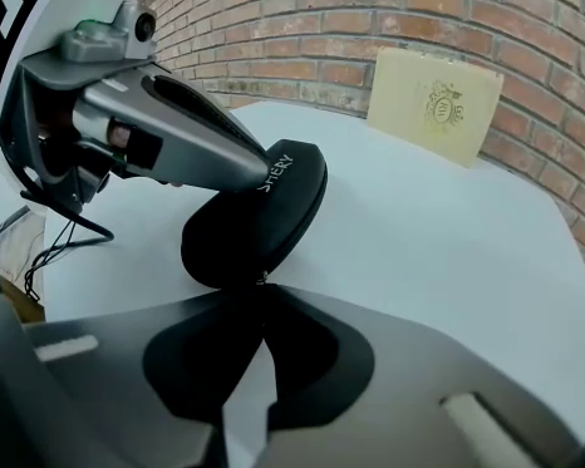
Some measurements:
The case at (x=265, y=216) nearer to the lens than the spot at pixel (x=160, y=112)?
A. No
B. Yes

A

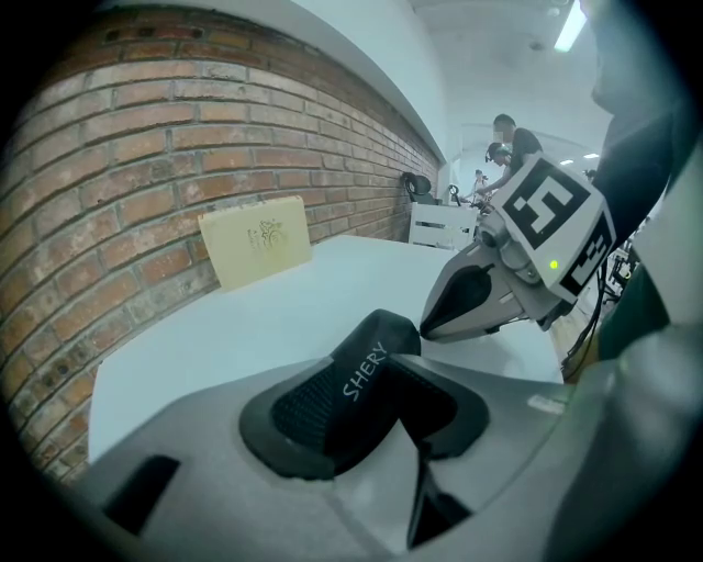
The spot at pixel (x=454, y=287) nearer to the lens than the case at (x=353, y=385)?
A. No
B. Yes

A

